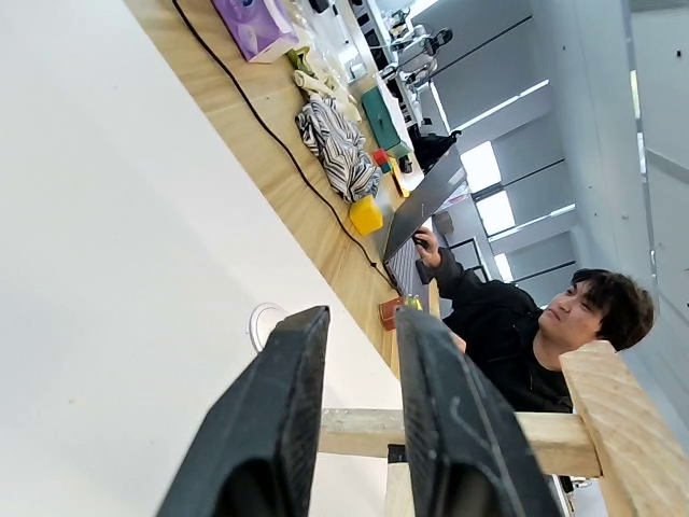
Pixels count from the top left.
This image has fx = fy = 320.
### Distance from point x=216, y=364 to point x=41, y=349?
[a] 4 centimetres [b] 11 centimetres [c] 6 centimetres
b

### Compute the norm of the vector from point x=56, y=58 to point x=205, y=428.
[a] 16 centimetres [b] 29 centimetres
b

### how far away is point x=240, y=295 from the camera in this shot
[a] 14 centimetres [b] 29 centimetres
b

